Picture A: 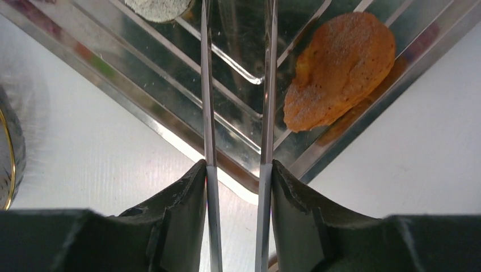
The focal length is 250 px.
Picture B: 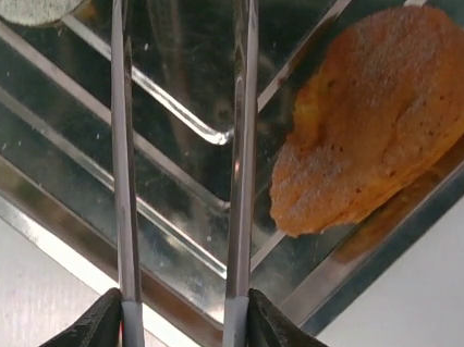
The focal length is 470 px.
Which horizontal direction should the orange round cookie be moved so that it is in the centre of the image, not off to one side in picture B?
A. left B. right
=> A. left
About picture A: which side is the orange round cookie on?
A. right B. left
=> A. right
